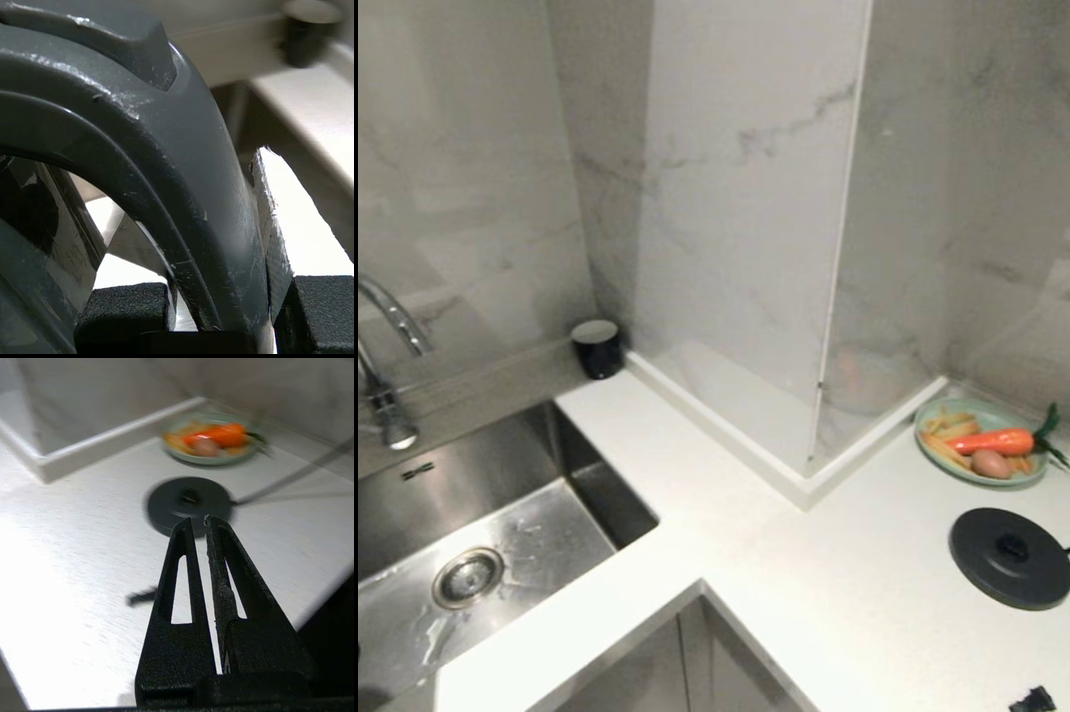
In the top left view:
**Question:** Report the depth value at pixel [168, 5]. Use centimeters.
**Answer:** ~59.2 cm

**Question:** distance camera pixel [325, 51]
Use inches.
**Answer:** ~25.6 in

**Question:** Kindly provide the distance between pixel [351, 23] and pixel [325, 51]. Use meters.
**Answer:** ~0.061 m

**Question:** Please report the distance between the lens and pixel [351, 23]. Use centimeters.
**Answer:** ~61.1 cm

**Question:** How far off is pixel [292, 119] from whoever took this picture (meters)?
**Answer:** ~0.575 m

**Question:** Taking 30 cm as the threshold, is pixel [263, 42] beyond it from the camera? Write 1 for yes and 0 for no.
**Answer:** 1

